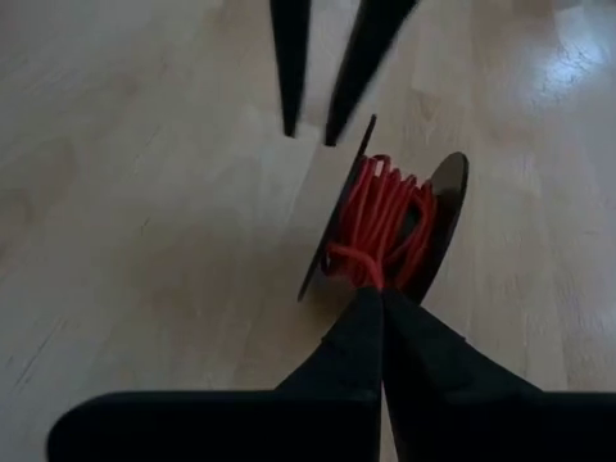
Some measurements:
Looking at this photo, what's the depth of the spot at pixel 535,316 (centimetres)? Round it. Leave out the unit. 18
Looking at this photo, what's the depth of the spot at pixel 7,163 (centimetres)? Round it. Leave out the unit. 17
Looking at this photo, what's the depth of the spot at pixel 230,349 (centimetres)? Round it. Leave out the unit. 14
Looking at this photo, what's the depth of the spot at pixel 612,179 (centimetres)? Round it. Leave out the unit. 25
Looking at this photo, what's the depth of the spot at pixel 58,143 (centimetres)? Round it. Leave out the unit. 18
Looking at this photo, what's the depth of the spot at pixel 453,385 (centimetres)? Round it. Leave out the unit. 6
